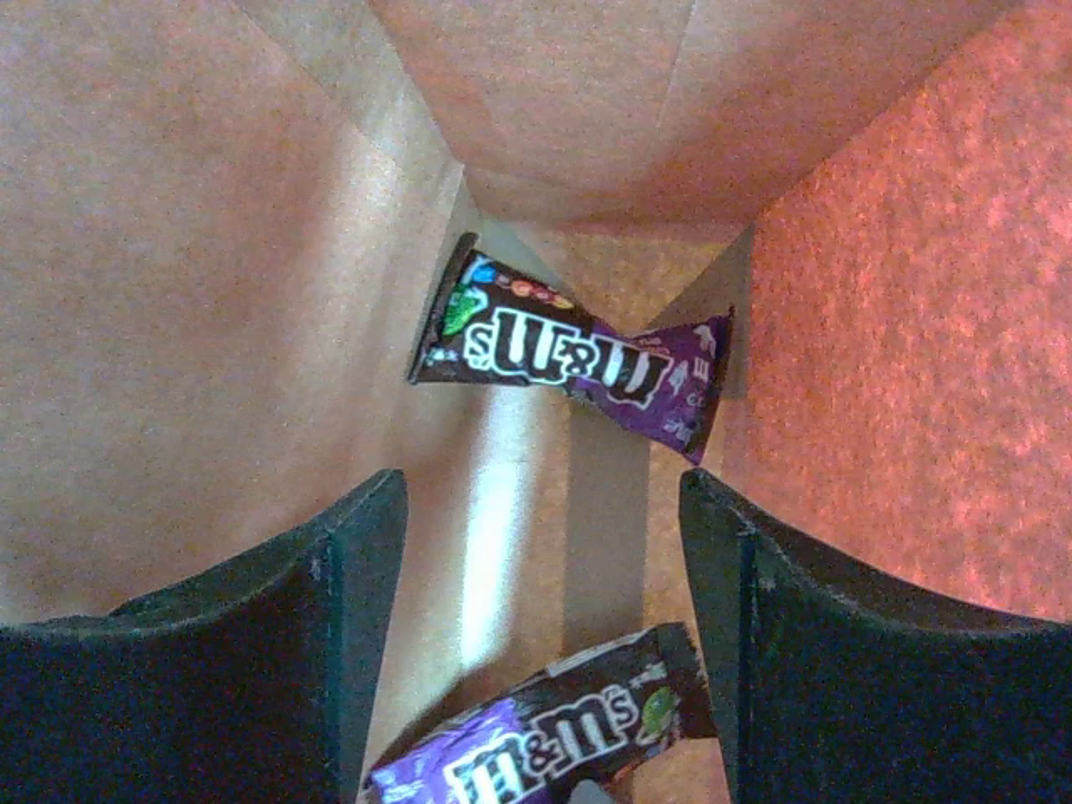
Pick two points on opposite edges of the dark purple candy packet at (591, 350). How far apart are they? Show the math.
True size ≈ 10.7 cm
Edges: (431, 305), (721, 388)
Size in the image = √((721 − 431)² + (388 − 305)²) = 302 px
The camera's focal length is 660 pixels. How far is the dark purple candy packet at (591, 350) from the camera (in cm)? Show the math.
Depth = focal length × true size ÷ size in the image = 660 × 10.7 ÷ 302 = 23.4 cm
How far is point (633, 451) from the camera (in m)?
0.265
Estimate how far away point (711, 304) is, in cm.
25.3
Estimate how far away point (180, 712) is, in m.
0.059
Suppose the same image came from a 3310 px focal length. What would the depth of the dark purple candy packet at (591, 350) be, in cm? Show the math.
Depth = focal length × true size ÷ size in the image = 3310 × 10.7 ÷ 302 = 117.3 cm
